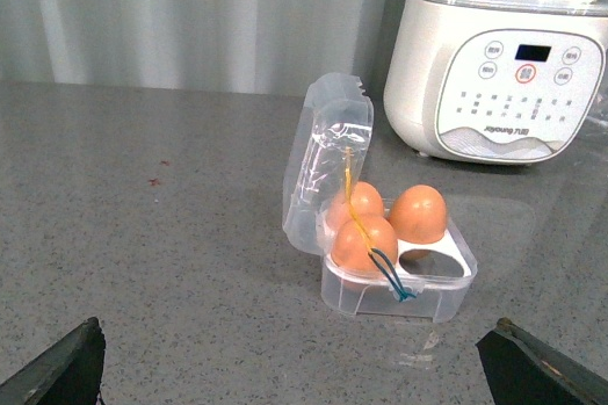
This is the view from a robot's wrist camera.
The lateral shift required before the jaws line up with the egg @ (348, 253) is 5.3 centimetres to the right.
Moving straight along its axis, the tool tip reaches the level of the egg @ (348, 253) after 17.3 centimetres.
